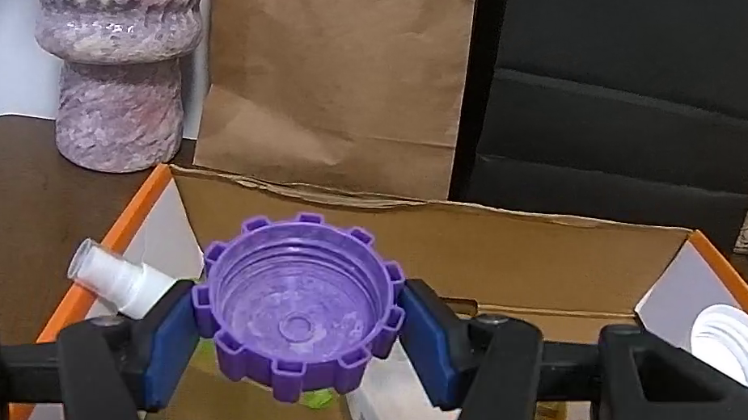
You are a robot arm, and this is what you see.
Input: From the camera, how far is the purple notched lid?
Output: 6.0 in.
Input: What's the grasp width for the purple notched lid?
Output: 1.9 in.
Input: What is the depth value of the box at (564,275)?
Output: 13.4 in.
